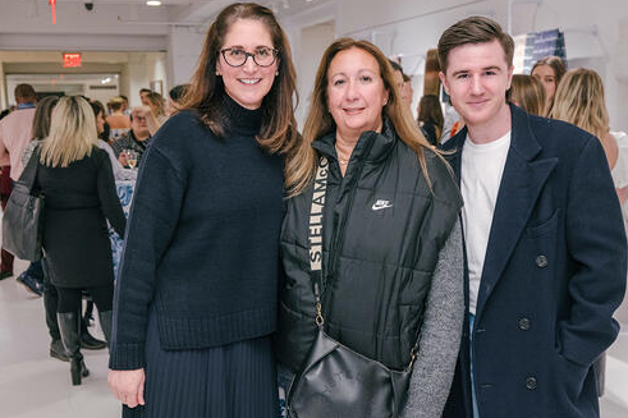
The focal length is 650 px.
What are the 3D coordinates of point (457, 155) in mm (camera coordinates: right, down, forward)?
(396, -149, 1776)

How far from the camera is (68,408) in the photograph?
11.7 feet

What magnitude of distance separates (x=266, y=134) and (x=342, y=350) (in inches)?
24.6

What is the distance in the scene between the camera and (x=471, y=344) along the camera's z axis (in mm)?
1658

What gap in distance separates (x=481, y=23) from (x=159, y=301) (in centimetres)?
108

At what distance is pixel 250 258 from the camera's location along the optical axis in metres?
1.68

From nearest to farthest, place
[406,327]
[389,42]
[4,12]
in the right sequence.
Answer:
[406,327] < [389,42] < [4,12]

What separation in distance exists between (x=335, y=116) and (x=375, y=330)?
21.6 inches

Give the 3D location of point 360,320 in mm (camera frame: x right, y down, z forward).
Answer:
(112, 270, 1560)

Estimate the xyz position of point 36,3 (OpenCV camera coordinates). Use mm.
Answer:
(-4909, -3645, 11689)

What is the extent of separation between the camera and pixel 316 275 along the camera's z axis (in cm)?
161

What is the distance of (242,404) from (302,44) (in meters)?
10.3

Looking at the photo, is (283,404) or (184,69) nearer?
(283,404)

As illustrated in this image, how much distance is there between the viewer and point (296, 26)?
11.2m

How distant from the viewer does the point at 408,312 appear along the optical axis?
1.55 metres

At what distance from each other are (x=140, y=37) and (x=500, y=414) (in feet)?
43.1

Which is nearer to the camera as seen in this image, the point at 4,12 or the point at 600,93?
the point at 600,93

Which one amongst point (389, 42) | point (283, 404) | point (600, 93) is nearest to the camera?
point (283, 404)

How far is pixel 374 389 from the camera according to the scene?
1.54m

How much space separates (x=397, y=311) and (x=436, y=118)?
354 cm

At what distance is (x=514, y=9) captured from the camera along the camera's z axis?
18.4ft

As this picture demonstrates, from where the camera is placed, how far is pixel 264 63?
172 centimetres

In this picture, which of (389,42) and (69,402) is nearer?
(69,402)
